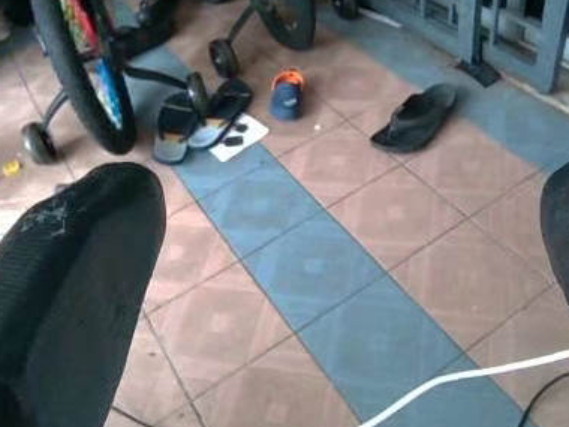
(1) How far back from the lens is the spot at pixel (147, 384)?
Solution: 98.4 cm.
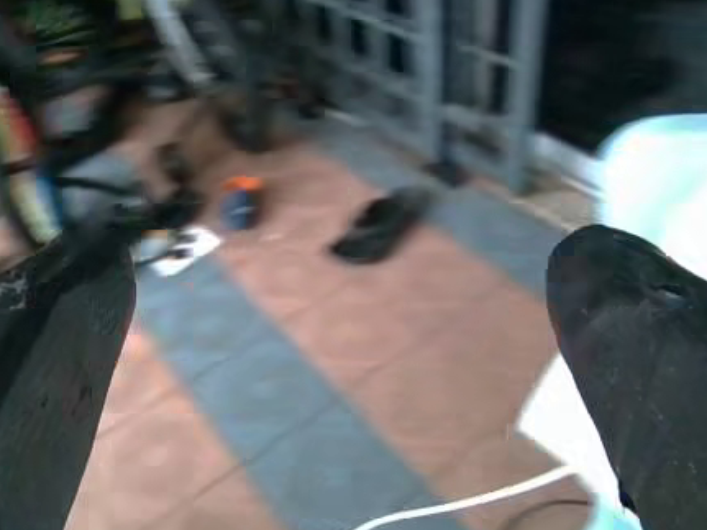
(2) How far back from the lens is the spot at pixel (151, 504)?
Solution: 93.8 cm.
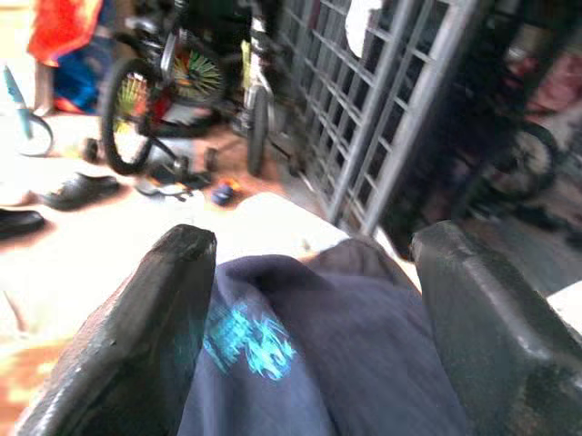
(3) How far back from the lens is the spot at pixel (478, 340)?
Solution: 7.0 cm.
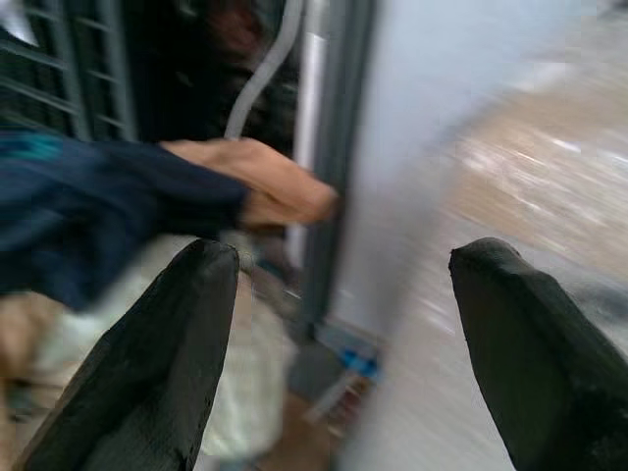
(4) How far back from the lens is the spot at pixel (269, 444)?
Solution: 32.9 cm.
